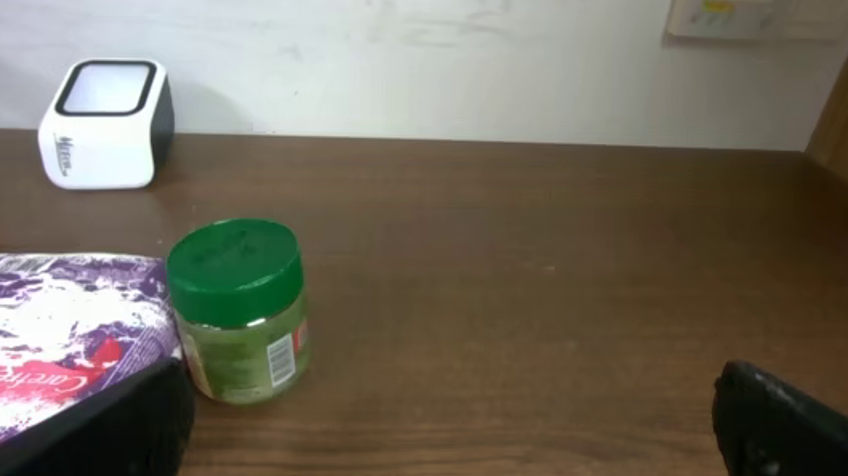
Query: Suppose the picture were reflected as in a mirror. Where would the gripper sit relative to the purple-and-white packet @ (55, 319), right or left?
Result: left
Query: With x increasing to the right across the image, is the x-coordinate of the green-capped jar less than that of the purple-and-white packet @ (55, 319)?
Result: no
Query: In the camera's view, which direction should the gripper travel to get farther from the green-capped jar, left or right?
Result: right
